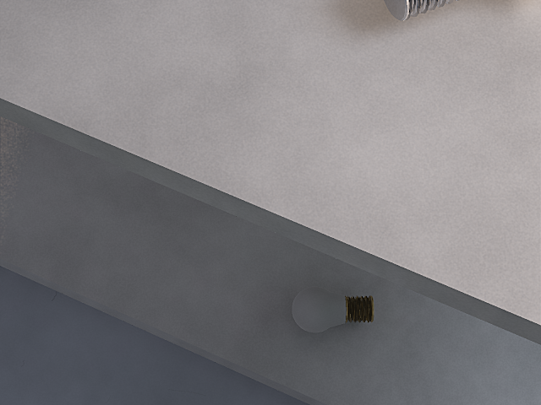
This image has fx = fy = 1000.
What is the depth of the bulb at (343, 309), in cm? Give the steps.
Real size ≈ 4.1 cm
Opposite edges: (292, 309), (374, 309)
Apparent size = 374 − 292 = 82 px
Distance = focal length × real size ÷ apparent size = 1000 × 4.1 ÷ 82 = 50.0 cm
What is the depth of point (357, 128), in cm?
32.0
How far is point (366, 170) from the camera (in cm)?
31.4
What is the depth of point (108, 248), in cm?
52.4
